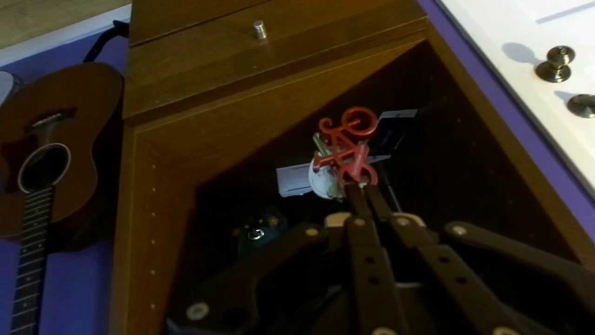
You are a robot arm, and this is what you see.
The estimated distance from the dark box at [394, 132] to the guitar at [60, 149] is 71.8 cm.
Measured from the camera, the guitar at [60, 149] is 75.7 cm away.
The surface at [492, 150] lies at a distance from the surface at [469, 199] of about 8.8 cm.
The dark box at [394, 132] has a depth from the camera of 49.8 cm.
Subtracting the depth of the surface at [457, 67] from that of the surface at [81, 203] gives 32.8 cm.
